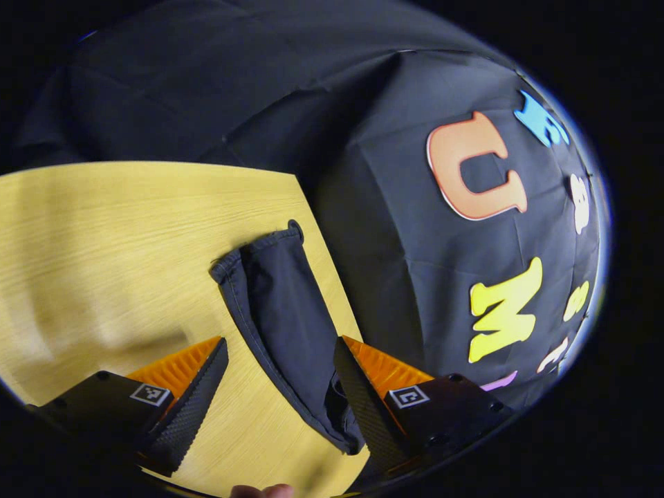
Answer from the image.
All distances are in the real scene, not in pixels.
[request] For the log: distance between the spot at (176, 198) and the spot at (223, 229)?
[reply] 7.2 cm
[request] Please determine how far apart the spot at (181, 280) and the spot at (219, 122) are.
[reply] 52.4 cm
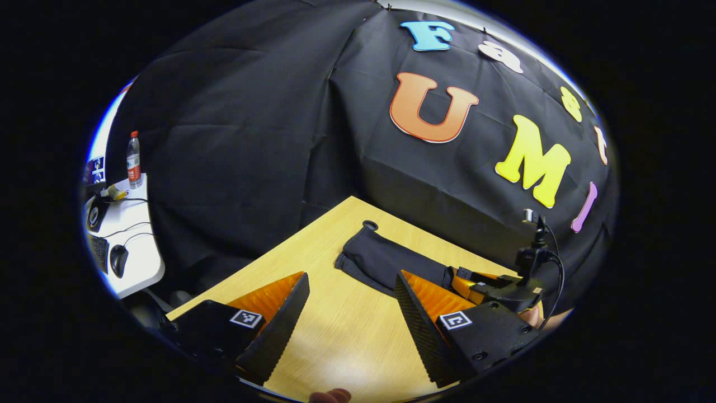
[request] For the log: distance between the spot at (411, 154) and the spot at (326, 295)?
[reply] 55.4 cm
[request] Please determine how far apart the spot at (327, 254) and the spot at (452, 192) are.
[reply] 47.6 cm
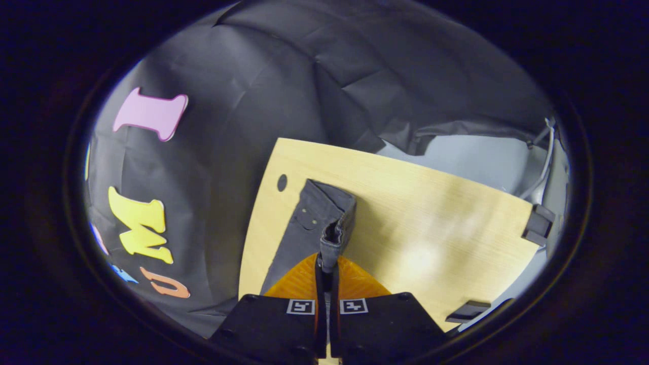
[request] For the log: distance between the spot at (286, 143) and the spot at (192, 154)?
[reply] 31.9 cm
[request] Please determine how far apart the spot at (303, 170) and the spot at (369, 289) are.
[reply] 37.1 cm
